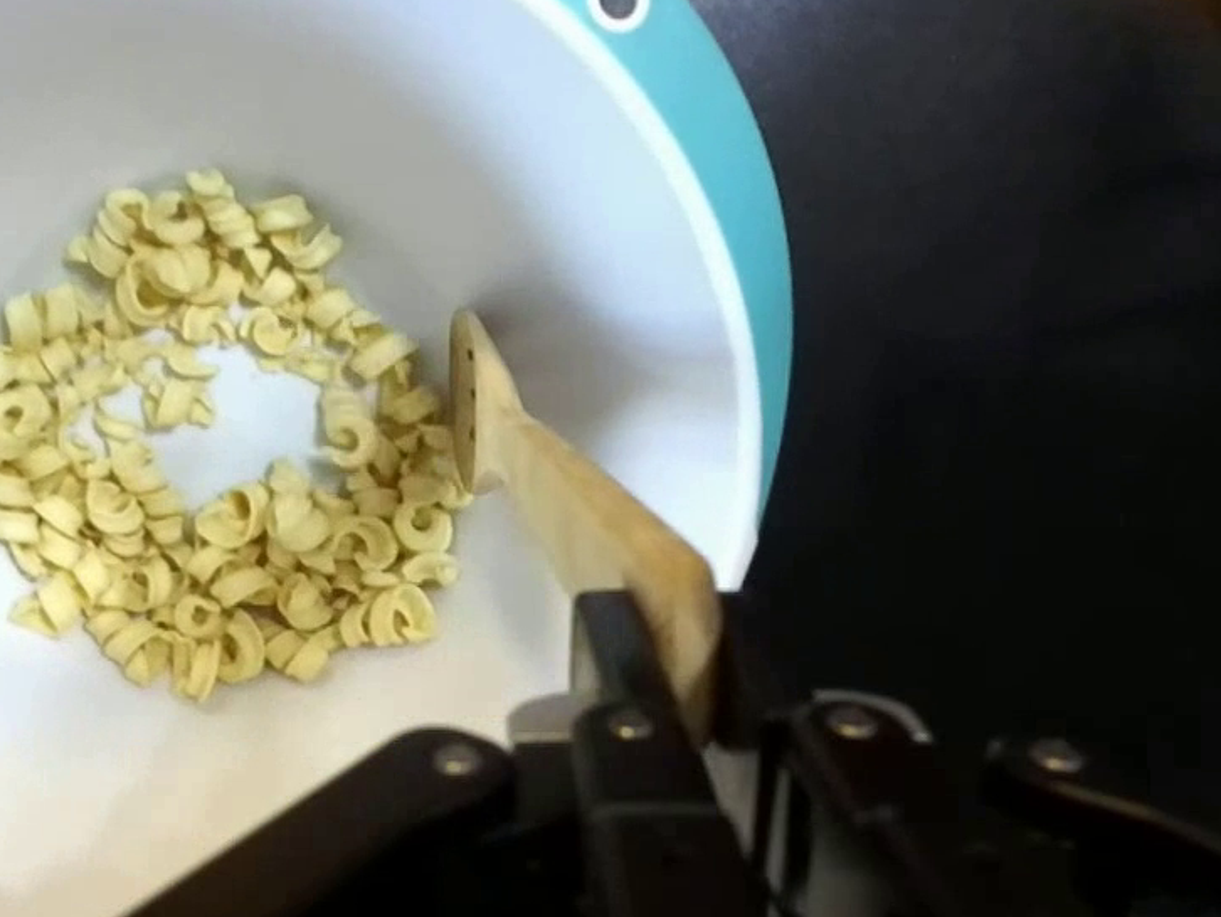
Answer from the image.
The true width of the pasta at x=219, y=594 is 16 cm.
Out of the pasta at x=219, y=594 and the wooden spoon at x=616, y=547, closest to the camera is the wooden spoon.
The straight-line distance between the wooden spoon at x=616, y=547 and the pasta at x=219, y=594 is 28 cm.
